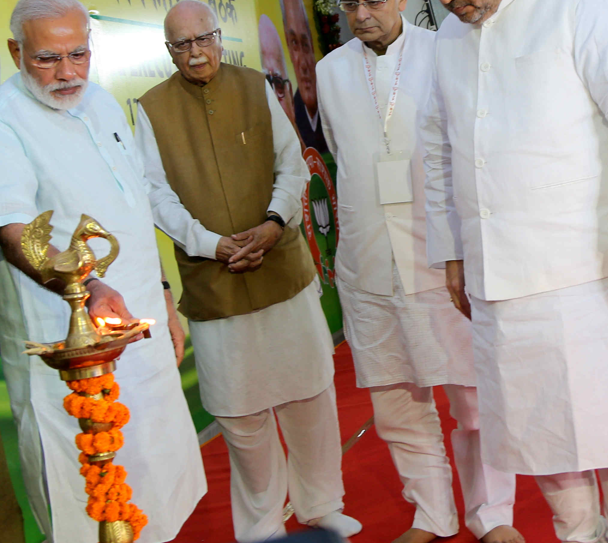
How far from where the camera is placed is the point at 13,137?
210cm

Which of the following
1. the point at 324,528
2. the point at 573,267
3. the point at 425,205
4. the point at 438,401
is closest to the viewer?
the point at 324,528

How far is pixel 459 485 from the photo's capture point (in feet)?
10.9

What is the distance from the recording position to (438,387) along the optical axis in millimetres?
5169

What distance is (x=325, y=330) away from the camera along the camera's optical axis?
121 inches

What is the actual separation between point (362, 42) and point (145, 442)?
1.47m

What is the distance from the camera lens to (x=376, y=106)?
2815 millimetres

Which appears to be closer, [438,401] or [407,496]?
[407,496]

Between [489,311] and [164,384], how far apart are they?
834 mm

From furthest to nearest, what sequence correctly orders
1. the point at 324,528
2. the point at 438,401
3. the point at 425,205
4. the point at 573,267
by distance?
the point at 438,401 → the point at 425,205 → the point at 573,267 → the point at 324,528

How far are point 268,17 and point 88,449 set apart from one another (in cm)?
507

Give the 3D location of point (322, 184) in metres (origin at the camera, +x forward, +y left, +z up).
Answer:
(6.97, -0.15, 0.69)

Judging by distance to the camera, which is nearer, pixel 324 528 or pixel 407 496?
pixel 324 528

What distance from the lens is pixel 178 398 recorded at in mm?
2293

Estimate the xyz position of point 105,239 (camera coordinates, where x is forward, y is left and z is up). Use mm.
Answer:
(2017, 452, 74)

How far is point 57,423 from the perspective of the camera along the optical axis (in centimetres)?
209

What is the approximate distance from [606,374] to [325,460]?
1.25 meters

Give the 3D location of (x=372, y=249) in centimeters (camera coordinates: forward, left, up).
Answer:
(281, -22, 7)

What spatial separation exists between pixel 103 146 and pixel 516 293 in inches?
42.6

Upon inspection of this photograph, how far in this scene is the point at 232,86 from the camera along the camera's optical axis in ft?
9.47

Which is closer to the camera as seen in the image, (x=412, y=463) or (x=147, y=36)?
(x=412, y=463)

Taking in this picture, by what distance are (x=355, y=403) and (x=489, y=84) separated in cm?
300

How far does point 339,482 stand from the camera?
3097mm
